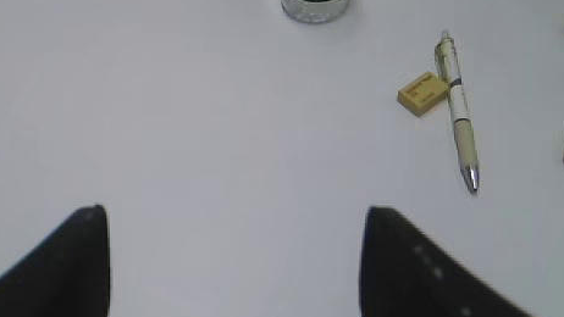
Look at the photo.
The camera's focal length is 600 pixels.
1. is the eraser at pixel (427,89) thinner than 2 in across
Yep.
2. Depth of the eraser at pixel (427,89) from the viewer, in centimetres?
Approx. 44 cm.
